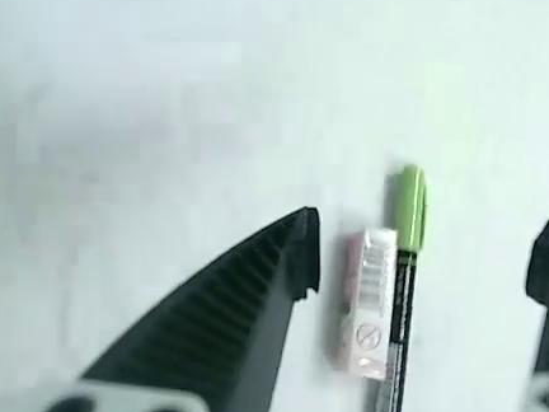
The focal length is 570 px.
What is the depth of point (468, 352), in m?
0.264
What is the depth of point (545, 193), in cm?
31.5
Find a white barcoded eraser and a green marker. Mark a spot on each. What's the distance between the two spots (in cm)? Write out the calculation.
White barcoded eraser: at (372, 251), depth ≈ 25.0 cm
Green marker: at (412, 195), depth ≈ 26.9 cm
Gap across the image ≈ 3.0 cm
Depth gap = 26.9 - 25.0 = 1.9 cm
Distance = √(gap across the image² + depth gap²) = √(3.0² + 1.9²) = 3.6 cm
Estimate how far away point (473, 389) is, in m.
0.258
